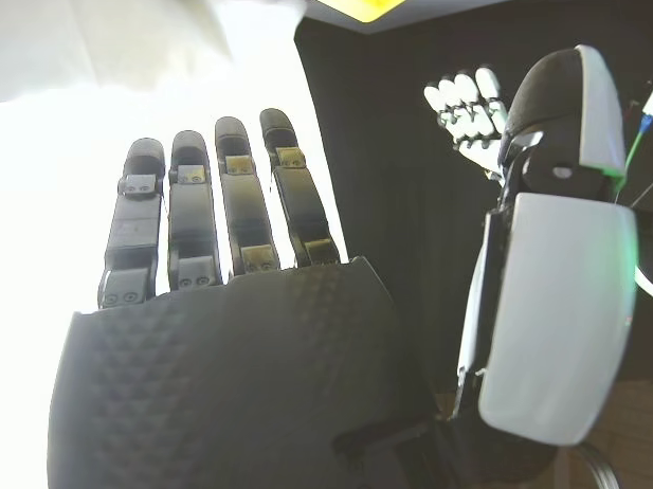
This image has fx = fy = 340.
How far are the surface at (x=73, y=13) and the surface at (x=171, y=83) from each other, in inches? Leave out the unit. 4.6
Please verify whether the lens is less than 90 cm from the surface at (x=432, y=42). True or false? true
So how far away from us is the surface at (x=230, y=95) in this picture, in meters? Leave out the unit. 0.497
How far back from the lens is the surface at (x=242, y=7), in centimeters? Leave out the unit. 49.0
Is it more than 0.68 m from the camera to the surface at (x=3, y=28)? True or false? false
